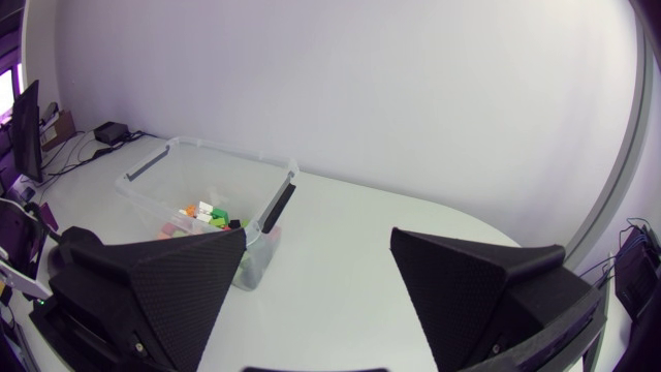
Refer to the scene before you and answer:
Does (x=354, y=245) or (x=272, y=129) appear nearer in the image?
(x=354, y=245)

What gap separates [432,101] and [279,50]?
0.391 metres

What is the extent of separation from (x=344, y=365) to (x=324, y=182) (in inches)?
18.08

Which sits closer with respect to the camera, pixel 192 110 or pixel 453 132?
pixel 453 132

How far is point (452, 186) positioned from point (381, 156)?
222 millimetres

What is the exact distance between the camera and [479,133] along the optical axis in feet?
1.590

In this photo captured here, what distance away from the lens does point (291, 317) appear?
0.320 meters

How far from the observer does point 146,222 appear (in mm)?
334

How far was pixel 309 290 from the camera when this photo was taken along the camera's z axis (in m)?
0.366

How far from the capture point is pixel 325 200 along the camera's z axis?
574mm

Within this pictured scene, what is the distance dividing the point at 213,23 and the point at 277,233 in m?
0.591

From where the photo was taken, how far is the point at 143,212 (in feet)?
1.024

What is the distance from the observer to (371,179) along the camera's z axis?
0.641 meters

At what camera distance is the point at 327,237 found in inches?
18.69

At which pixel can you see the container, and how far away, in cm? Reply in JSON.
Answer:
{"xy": [232, 152], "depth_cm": 40.1}

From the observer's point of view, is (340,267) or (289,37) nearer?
(340,267)

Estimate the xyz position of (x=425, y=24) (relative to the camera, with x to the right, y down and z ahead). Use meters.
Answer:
(0.226, -0.327, 0.400)

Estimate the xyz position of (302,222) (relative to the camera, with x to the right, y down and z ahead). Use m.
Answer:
(-0.042, 0.106, 0.504)
